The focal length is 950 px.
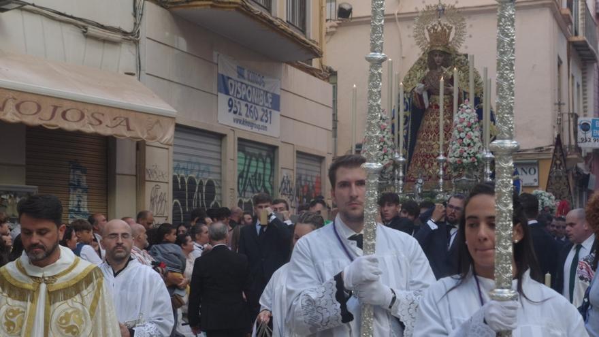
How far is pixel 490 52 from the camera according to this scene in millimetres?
29672

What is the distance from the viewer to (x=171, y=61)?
14656mm

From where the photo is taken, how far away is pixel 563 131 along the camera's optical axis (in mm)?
31719

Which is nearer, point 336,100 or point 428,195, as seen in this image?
point 428,195

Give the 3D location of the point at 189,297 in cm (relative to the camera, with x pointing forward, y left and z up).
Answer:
(940, 108, -127)

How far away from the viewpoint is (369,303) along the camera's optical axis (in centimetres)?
396

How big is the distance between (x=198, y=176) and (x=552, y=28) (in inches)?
676

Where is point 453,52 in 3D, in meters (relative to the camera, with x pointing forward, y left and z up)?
(19.80, -3.21, 2.42)

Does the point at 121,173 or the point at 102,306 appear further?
the point at 121,173

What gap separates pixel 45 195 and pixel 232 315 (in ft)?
15.5

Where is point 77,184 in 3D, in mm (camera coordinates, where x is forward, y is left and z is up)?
(12594, 2930, -216)

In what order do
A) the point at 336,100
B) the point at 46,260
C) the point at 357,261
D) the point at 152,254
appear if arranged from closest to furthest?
the point at 357,261
the point at 46,260
the point at 152,254
the point at 336,100

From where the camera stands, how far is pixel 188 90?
15109 mm

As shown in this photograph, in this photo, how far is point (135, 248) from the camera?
8.23m

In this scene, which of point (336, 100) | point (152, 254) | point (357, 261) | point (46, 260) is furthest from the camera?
point (336, 100)

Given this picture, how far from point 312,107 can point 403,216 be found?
959cm

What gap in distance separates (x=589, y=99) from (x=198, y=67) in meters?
28.2

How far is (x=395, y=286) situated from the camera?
14.9 feet

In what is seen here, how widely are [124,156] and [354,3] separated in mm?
19803

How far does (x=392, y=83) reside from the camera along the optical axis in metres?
11.4

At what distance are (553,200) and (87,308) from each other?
1182cm

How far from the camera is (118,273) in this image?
595cm

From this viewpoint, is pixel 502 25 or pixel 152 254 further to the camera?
pixel 152 254
